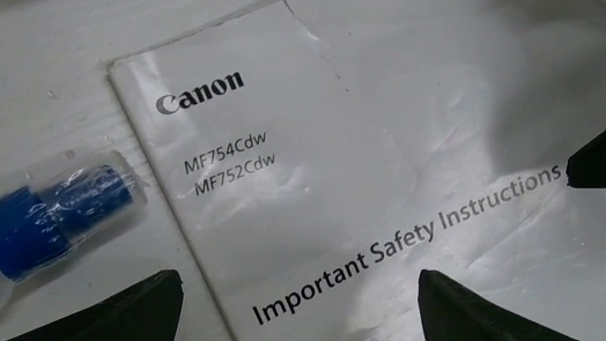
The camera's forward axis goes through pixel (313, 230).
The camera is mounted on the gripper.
### What translation, in inches, carries the fingertip point onto the white booklet? Express it along the camera axes: x right, y down, z forward.
(1.2, -2.2, 1.2)

